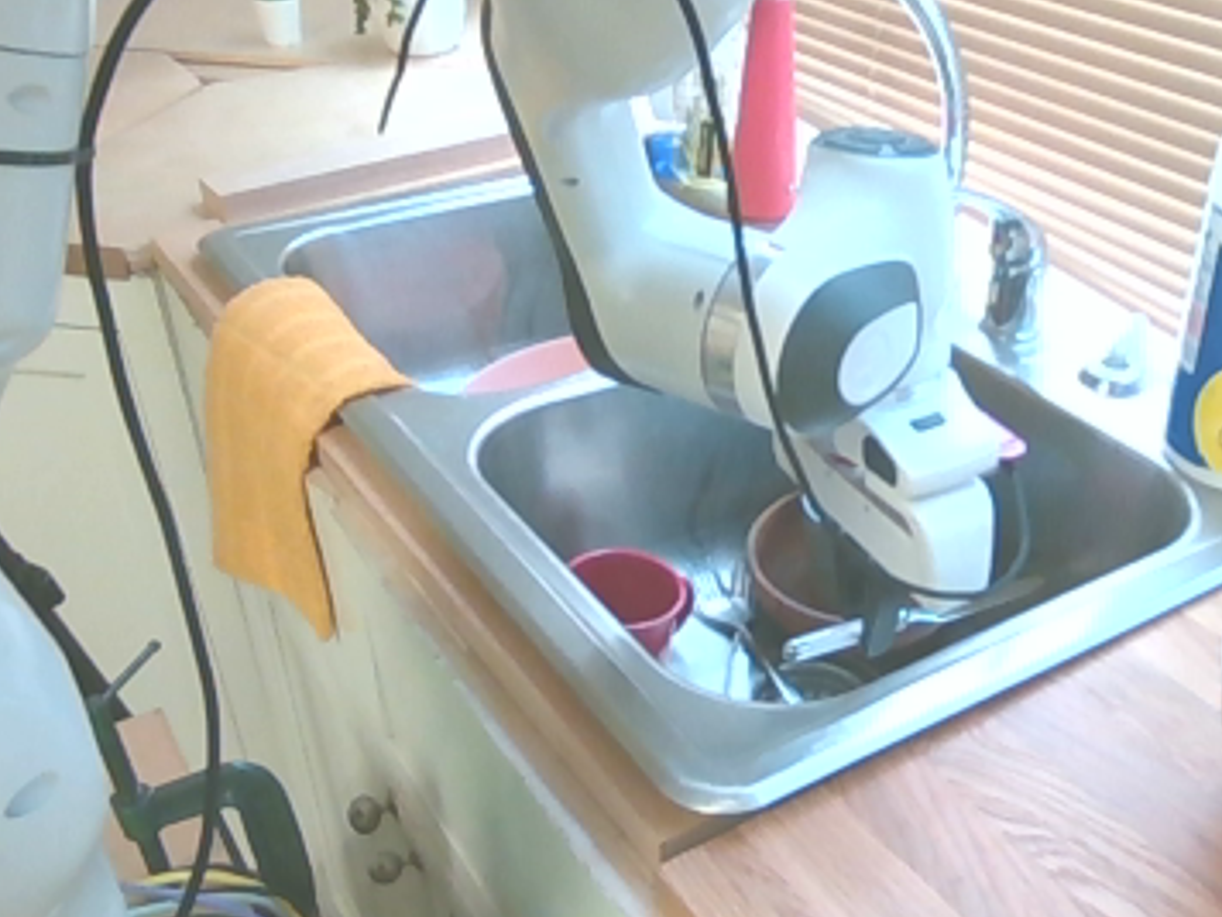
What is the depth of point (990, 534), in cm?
75.8
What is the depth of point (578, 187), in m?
0.641
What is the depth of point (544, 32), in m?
0.506
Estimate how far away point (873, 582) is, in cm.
85.1
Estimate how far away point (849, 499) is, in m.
0.828
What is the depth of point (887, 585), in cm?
85.3
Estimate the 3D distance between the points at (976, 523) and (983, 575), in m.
0.035
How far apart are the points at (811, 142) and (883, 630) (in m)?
0.327
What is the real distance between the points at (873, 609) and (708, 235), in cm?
28.4
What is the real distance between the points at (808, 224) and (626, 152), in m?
0.095
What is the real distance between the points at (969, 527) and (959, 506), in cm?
1.4
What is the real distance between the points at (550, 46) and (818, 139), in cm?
21.2
